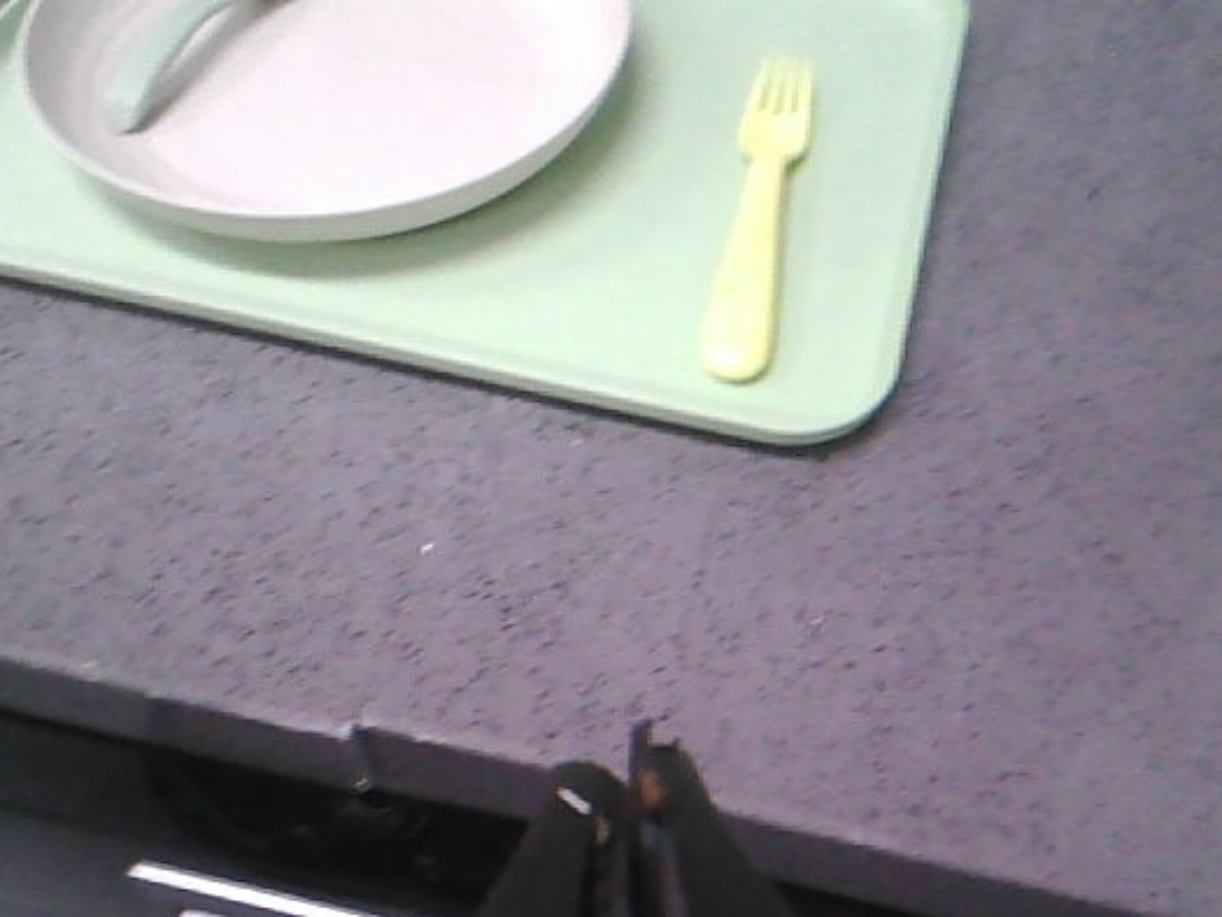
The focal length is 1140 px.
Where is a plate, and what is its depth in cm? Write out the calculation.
Position in the image: (343, 117)
Edges: (43, 121), (585, 121)
Size in the image = 585 - 43 = 542 px
Actual size: about 19.0 cm
Distance from the camera = focal length * actual size / size in the image = 1140 * 19.0 / 542 = 40.0 cm
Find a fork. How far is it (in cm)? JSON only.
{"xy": [778, 110], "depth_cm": 45.0}
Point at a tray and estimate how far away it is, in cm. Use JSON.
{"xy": [566, 292], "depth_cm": 39.7}
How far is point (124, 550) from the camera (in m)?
0.338
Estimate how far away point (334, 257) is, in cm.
40.2
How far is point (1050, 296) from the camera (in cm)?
40.1
